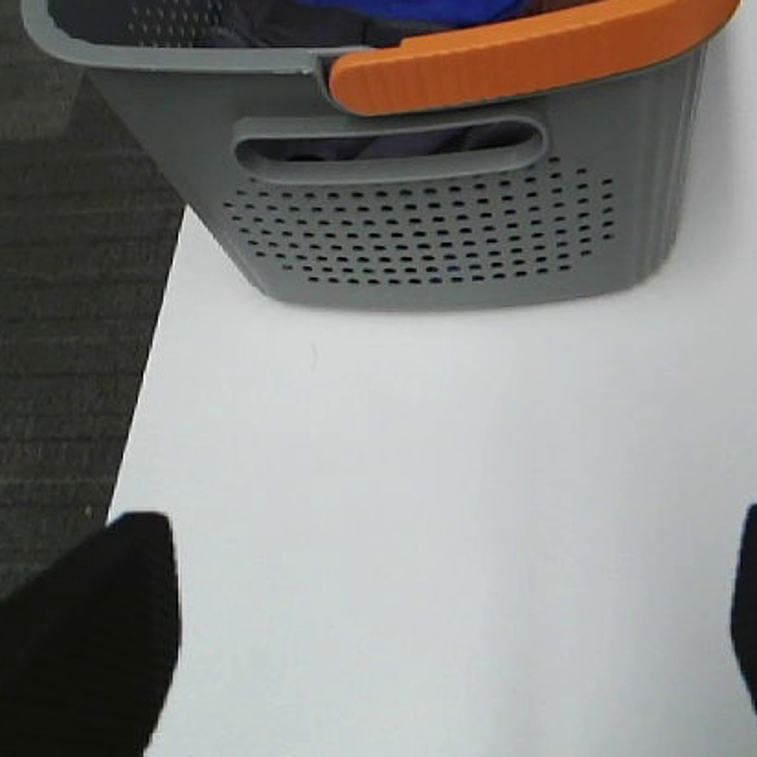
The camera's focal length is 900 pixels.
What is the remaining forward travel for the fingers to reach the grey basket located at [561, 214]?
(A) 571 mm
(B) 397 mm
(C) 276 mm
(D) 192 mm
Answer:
(C)
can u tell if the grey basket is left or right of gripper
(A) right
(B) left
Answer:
(A)
